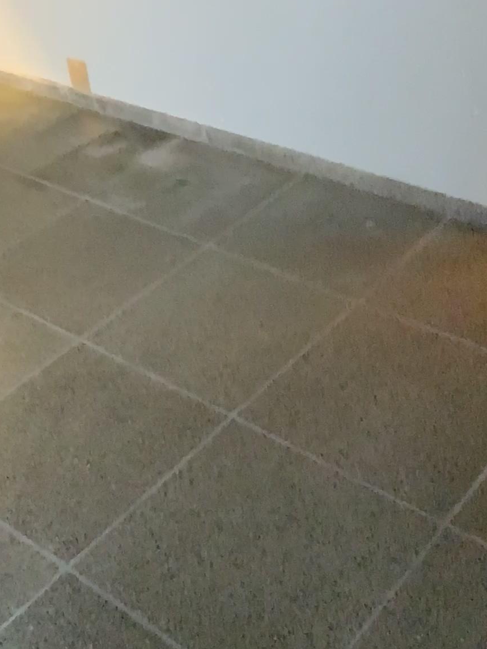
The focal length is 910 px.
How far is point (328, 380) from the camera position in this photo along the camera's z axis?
110 inches

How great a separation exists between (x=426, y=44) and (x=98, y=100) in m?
1.90

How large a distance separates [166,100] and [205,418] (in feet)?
6.54

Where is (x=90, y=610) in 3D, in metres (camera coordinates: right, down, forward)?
(-0.38, 0.71, 2.23)

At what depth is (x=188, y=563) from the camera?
232cm

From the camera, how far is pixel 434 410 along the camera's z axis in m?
2.65

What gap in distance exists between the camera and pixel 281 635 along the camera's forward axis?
2120mm

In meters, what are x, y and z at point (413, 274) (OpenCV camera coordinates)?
(0.60, -0.18, 3.20)

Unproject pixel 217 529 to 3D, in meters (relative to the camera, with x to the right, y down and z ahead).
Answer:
(-0.07, 0.55, 2.40)

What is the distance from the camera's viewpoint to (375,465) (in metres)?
2.51

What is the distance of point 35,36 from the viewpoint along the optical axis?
4.58 metres

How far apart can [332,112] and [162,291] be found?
101 cm

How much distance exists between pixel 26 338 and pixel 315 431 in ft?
3.69

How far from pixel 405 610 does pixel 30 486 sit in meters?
1.11

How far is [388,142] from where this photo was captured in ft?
11.5

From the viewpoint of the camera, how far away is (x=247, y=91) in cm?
384

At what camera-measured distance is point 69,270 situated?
345 centimetres
